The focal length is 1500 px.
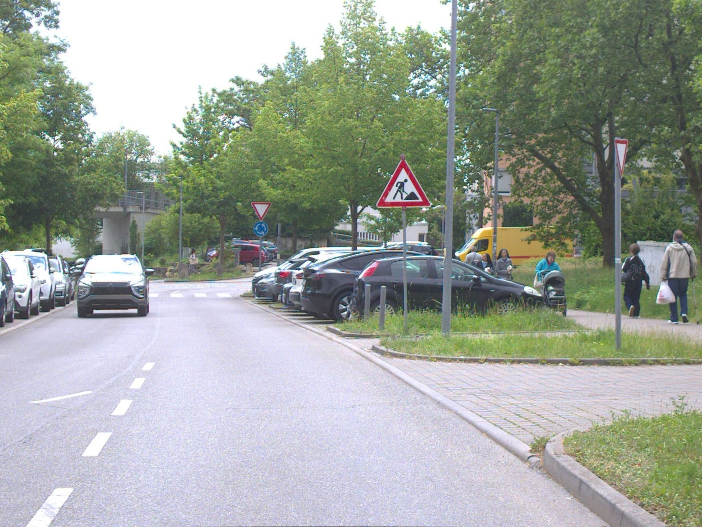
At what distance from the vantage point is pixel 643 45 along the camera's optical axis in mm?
50632

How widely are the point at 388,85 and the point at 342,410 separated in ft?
101

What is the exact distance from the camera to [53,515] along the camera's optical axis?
8.41 meters

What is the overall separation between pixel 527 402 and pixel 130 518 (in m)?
7.01

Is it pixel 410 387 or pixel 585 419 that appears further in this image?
pixel 410 387

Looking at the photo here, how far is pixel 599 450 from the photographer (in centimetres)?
1006

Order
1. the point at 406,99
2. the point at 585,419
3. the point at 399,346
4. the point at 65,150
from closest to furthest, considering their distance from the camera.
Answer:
the point at 585,419 < the point at 399,346 < the point at 406,99 < the point at 65,150

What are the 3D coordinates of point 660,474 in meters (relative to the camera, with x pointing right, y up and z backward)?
(1.89, -1.27, -9.20)

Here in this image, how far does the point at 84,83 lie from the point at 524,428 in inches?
1907

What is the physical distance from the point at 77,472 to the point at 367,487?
206 cm

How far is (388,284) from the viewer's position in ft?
99.9

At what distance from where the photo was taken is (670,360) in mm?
19457

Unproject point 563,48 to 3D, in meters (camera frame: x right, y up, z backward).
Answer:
(7.27, 7.30, -51.49)

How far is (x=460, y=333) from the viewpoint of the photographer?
23.1m

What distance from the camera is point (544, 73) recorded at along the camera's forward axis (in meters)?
56.7

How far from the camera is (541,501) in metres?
8.92

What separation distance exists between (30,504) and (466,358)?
12.1 m

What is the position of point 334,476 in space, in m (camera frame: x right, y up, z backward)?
(-0.11, -1.39, -9.93)

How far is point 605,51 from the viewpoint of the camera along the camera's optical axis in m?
48.0

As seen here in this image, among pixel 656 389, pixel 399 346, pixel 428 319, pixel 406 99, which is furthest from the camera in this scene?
pixel 406 99

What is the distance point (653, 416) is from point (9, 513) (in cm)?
669

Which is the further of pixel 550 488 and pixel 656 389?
pixel 656 389

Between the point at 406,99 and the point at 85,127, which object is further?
the point at 85,127
